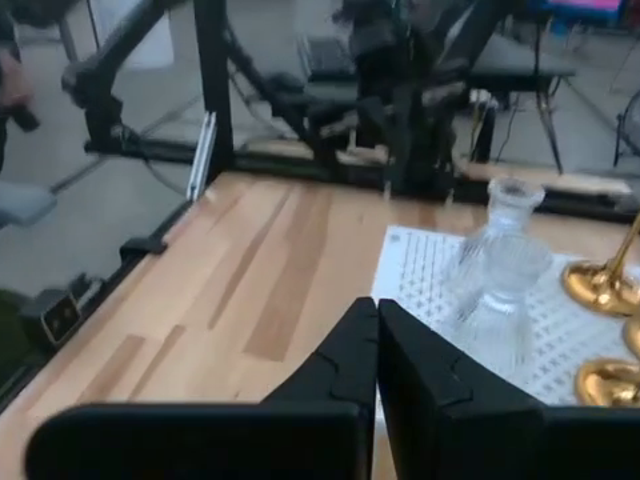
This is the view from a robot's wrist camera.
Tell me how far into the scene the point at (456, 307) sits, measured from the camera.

Roughly 33.3cm

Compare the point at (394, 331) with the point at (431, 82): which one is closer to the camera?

The point at (394, 331)

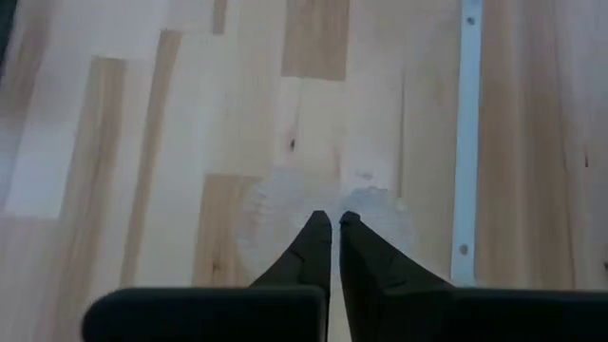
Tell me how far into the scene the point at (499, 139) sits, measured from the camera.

Roughly 21.7cm

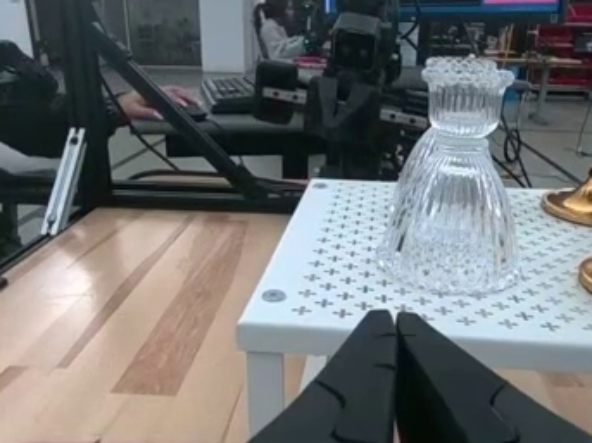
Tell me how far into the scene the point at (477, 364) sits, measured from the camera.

Roughly 7.7cm

